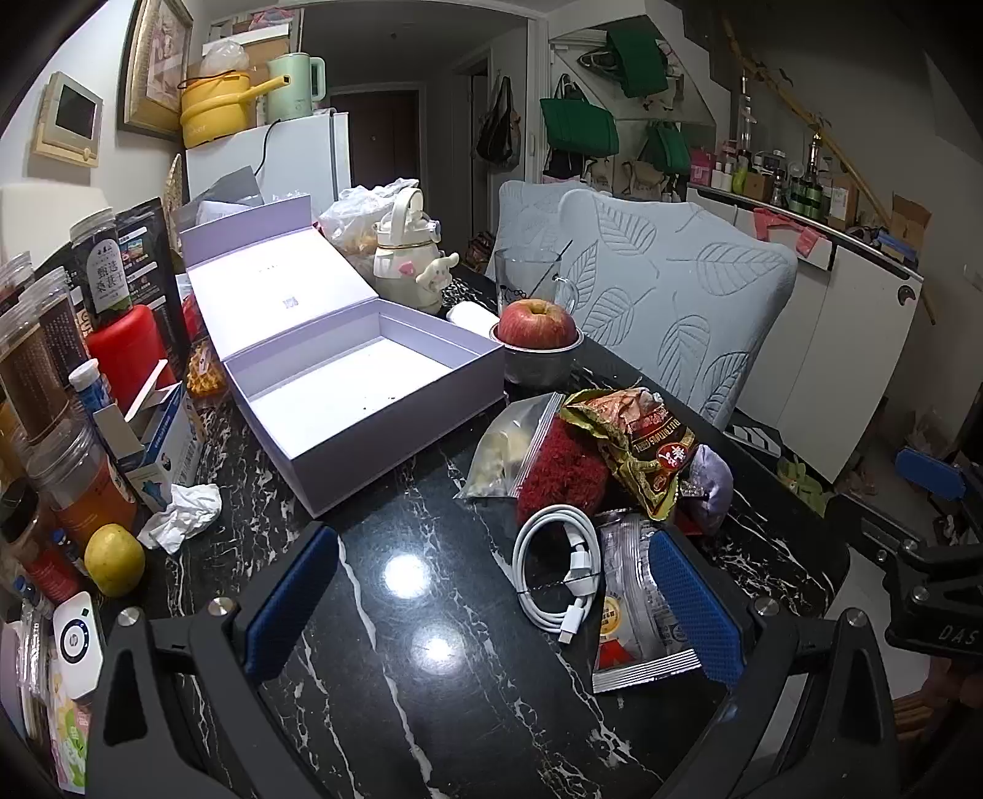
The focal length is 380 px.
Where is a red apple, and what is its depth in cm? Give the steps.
Location: (534, 322)
Endpoints: (499, 320), (575, 327)
Size in pixels = √((575 − 499)² + (327 − 320)²) = 76 px
Physical size ≈ 7.5 cm
Depth = focal length × physical size ÷ size in pixels = 380 × 7.5 ÷ 76 = 37.5 cm
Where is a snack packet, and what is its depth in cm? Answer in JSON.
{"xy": [643, 442], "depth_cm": 22.0}
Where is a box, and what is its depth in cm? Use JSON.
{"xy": [343, 381], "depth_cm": 40.1}
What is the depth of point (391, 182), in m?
3.233
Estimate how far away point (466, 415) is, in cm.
34.7
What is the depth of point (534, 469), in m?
0.236
